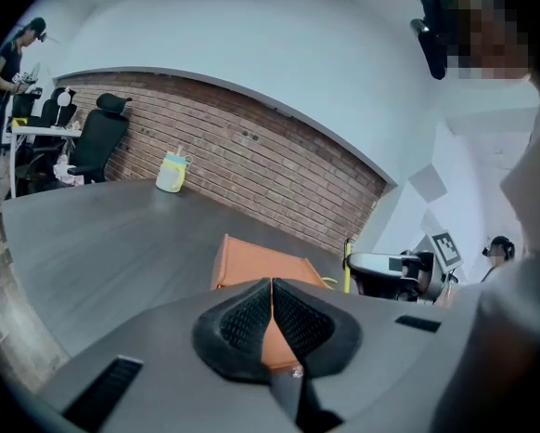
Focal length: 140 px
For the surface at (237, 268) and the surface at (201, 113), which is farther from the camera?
The surface at (201, 113)

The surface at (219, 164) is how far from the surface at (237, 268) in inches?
30.7 inches

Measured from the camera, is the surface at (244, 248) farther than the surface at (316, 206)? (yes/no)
No

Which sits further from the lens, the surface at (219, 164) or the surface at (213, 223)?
The surface at (219, 164)

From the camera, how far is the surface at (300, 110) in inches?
26.2 inches

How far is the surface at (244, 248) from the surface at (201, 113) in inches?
37.0 inches

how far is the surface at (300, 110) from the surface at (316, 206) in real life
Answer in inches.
24.7 inches

